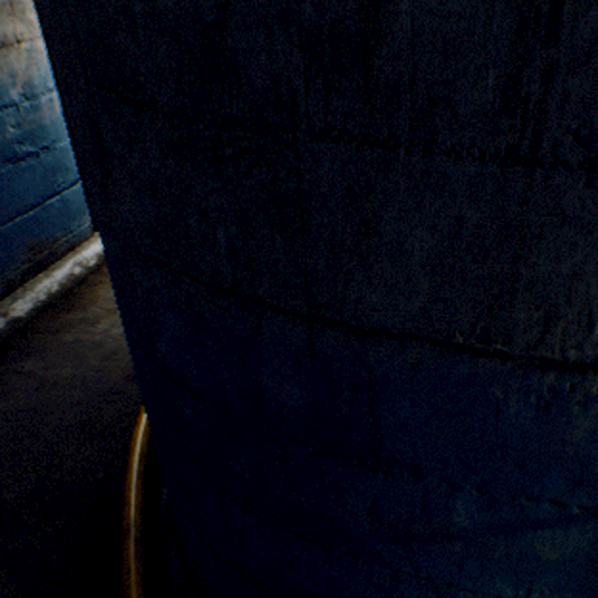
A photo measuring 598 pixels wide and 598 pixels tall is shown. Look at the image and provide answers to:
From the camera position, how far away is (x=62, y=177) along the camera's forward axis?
4.77m

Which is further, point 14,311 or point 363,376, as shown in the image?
point 14,311

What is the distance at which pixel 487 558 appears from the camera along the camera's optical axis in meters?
1.26

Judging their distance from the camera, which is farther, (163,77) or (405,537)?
(405,537)

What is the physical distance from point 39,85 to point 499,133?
4316 mm

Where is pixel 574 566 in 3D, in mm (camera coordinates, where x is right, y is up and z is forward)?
(575, -559, 1188)

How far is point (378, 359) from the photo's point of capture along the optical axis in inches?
44.4

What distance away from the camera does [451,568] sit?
1319mm

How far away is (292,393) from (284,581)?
70 centimetres

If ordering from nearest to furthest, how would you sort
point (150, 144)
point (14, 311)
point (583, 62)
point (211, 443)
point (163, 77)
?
point (583, 62) → point (163, 77) → point (150, 144) → point (211, 443) → point (14, 311)

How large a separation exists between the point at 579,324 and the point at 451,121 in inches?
14.9

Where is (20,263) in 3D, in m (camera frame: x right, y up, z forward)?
(-1.83, 0.22, 4.44)

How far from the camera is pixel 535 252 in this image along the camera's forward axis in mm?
901

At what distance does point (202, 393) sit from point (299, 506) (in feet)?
1.18

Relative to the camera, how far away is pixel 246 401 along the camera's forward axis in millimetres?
1399

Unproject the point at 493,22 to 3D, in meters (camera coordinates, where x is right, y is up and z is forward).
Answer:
(0.25, 0.35, 0.77)

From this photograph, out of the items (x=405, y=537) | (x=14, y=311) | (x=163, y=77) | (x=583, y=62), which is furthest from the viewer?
(x=14, y=311)

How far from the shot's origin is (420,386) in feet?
3.64

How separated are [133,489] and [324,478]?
5.83ft

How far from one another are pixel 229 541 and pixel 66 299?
10.7 feet

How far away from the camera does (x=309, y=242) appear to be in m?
1.08

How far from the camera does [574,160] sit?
0.82 m

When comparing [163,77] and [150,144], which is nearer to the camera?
[163,77]
